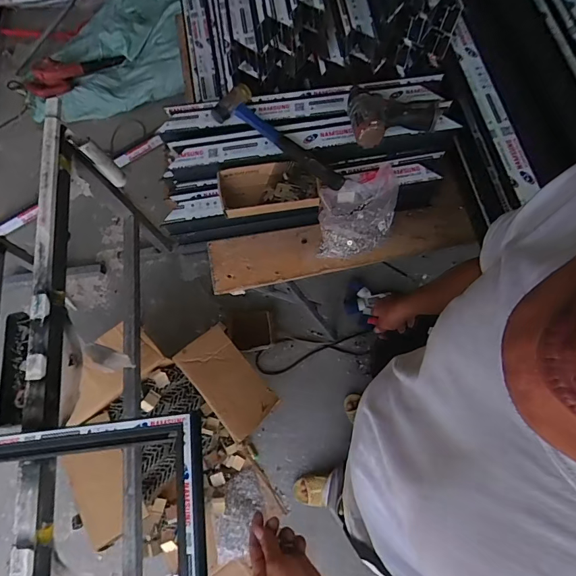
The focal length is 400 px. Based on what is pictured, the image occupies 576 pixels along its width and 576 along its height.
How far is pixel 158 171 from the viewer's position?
1.560 m

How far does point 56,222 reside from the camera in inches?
34.97

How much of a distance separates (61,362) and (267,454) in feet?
2.586

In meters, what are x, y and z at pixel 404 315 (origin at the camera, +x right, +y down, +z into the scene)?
(0.220, 0.052, 0.748)

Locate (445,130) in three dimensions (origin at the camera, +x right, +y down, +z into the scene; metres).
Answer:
(0.294, -0.294, 0.740)

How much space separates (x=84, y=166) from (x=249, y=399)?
2.622 ft

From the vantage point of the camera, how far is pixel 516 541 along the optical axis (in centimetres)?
22.3

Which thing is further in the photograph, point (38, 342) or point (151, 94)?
point (151, 94)

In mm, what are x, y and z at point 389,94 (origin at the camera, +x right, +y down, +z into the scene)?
(190, -362, 743)

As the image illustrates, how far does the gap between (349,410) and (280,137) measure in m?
0.964

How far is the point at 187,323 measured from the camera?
1.578 m

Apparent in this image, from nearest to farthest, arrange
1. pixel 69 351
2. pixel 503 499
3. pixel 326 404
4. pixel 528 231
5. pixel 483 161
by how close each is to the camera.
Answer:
pixel 503 499 < pixel 528 231 < pixel 483 161 < pixel 69 351 < pixel 326 404

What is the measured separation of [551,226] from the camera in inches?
11.36

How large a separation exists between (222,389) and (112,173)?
69.3 centimetres

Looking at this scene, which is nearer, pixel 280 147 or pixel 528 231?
pixel 528 231

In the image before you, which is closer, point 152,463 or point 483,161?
point 483,161

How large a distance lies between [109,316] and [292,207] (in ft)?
3.612

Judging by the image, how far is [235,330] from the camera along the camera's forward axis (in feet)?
5.038

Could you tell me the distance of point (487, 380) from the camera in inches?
11.14

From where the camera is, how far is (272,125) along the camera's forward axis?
758 mm

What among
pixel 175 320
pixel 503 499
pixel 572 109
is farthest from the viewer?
pixel 175 320

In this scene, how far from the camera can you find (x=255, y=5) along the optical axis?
73.1cm

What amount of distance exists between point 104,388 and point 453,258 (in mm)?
1225
